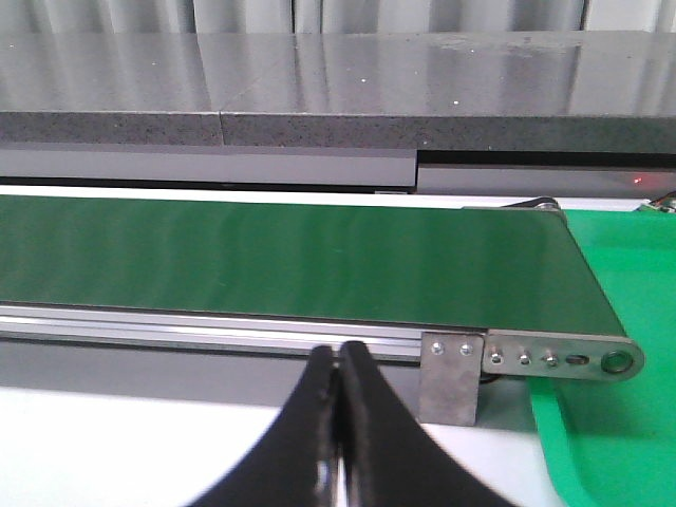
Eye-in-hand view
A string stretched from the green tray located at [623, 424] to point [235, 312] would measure 23.7 centimetres.
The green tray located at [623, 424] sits 30.8 centimetres from the camera.
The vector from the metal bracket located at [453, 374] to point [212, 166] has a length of 42.0 centimetres.
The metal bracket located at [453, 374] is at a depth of 29.6 centimetres.
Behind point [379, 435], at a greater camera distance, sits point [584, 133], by 46.2 centimetres.
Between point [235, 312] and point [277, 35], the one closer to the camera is point [235, 312].
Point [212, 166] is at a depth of 61.9 centimetres.
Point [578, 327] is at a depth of 28.3 centimetres.
